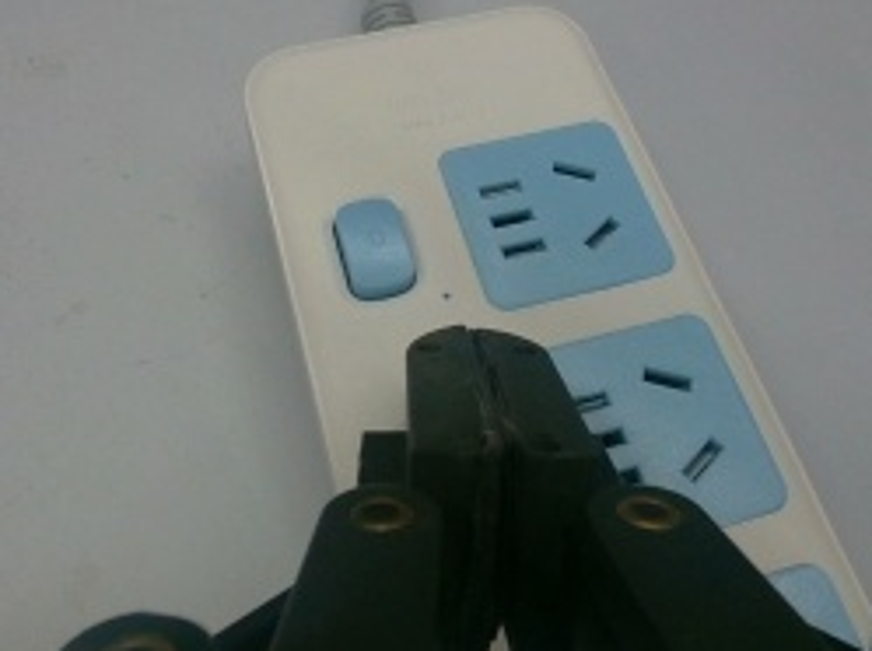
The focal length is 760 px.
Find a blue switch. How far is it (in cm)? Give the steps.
Location: (372, 239)
Edge pixels: (340, 258), (408, 239)
Span in the image = √((408 - 340)² + (258 - 239)²) = 71 px
Real span ≈ 1.2 cm
Distance = focal length · real span / span in the image = 760 · 1.2 / 71 = 12.8 cm
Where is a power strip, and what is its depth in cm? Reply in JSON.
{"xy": [471, 201], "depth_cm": 13.5}
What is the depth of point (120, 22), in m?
0.191
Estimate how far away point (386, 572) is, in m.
0.063
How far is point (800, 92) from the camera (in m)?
0.188
